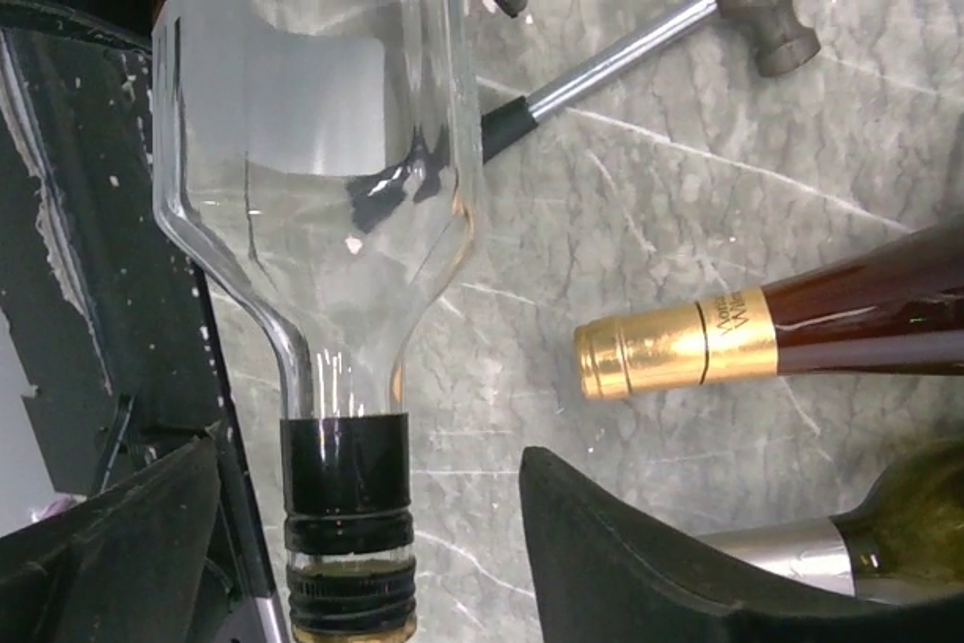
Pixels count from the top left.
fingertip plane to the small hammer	133 millimetres
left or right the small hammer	right
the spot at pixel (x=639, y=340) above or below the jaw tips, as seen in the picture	above
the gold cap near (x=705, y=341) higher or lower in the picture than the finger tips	higher
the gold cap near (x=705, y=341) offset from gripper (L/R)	right: 108 millimetres
